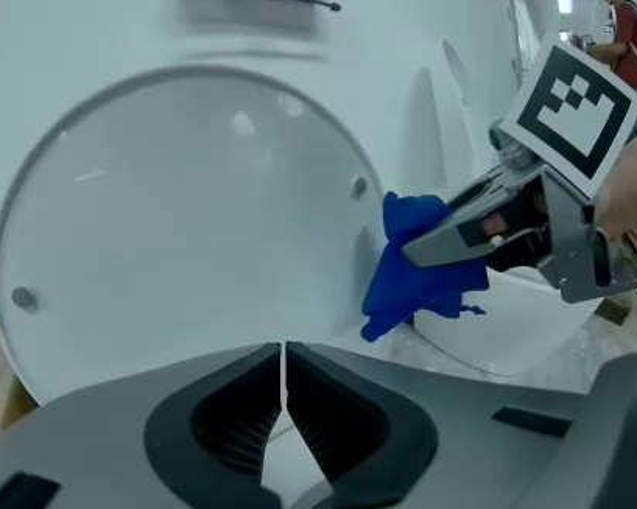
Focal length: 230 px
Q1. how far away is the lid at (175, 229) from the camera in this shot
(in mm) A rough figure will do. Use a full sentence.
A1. In this image, the depth of the lid at (175, 229) is roughly 140 millimetres.

